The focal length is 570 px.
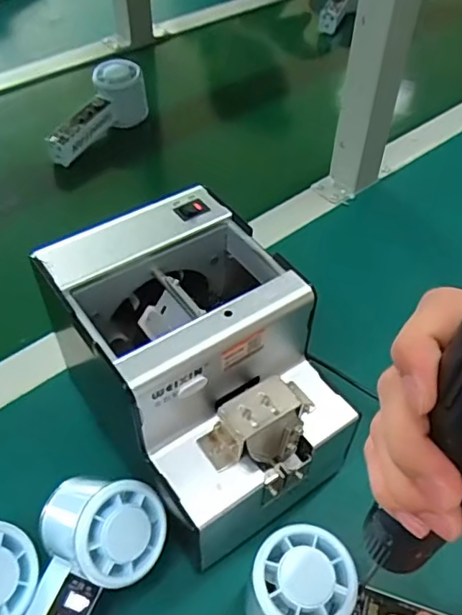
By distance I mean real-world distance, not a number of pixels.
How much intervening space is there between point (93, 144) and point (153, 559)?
50.8 cm

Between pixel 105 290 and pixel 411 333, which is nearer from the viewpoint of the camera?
pixel 411 333

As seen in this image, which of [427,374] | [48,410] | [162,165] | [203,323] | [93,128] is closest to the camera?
[427,374]

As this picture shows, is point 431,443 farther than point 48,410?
No

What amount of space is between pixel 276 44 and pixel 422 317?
1001mm

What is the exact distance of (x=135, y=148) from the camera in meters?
0.768

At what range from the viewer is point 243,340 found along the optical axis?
0.320 m

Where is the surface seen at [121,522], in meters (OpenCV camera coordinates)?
(-0.062, 0.122, 0.326)

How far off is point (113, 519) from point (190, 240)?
6.87 inches

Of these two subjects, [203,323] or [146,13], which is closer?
[203,323]

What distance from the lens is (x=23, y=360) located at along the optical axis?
0.466 m

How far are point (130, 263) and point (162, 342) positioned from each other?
0.220 ft

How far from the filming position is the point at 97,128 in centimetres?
68.1

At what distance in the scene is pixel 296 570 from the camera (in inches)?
12.23

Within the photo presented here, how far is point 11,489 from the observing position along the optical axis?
41.6 cm

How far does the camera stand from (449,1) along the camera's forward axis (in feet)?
4.315

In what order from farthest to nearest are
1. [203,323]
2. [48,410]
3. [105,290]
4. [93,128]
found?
[93,128] → [48,410] → [105,290] → [203,323]

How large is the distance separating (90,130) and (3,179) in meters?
0.113

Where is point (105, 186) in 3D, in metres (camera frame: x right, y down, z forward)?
(-0.161, -0.156, 0.747)

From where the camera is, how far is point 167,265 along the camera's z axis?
0.370 meters

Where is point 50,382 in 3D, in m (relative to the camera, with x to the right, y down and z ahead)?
(-0.140, 0.059, 0.452)

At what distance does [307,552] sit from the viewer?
1.044 feet

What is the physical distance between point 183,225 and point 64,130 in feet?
1.167
